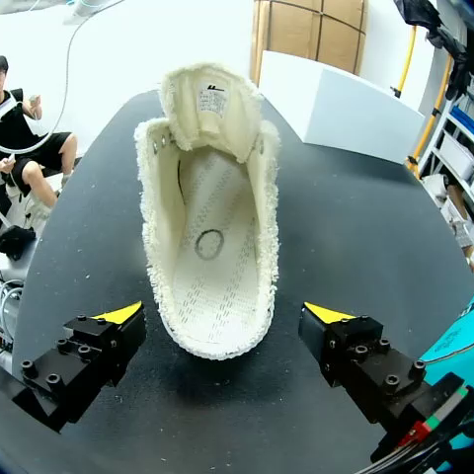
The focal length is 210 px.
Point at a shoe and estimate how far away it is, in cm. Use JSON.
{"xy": [205, 109], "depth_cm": 14.9}
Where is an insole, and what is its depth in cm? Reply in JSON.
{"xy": [216, 267], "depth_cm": 15.4}
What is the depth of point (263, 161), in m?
0.118
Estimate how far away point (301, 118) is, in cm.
30.9
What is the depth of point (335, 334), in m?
0.066
